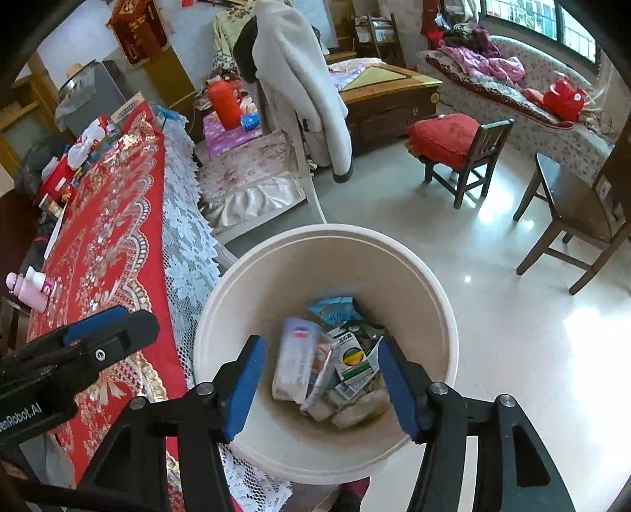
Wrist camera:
does the camera sit more than 59 cm from the point at (307,221)
a) Yes
b) No
a) Yes
Distance of the point at (277,130) from the lens?
a) 43.9 cm
b) 88.1 cm
b) 88.1 cm
How much farther than the point at (339,314) is the point at (237,171) from the camera?
a) 74.6 cm
b) 37.9 cm
b) 37.9 cm
which one is more distant the point at (195,270) or the point at (329,202)
a) the point at (195,270)
b) the point at (329,202)
b) the point at (329,202)
